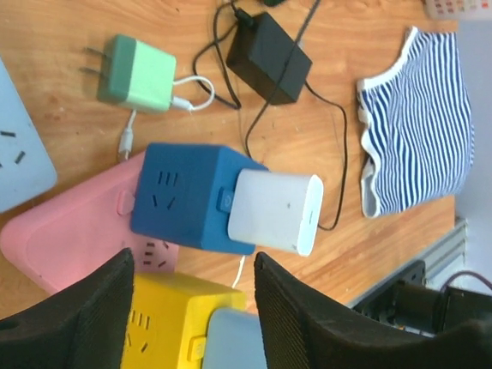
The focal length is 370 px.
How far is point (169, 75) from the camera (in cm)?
25.5
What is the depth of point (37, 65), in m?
0.23
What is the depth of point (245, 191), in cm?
20.9
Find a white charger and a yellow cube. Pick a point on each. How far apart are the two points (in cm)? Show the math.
White charger: at (278, 199), depth ≈ 19.8 cm
Yellow cube: at (177, 299), depth ≈ 20.2 cm
Gap across the image ≈ 7.7 cm
Depth gap = 20.2 - 19.8 = 0.4 cm
Straight-line distance = √(gap across the image² + depth gap²) = √(7.7² + 0.4²) = 7.7 cm
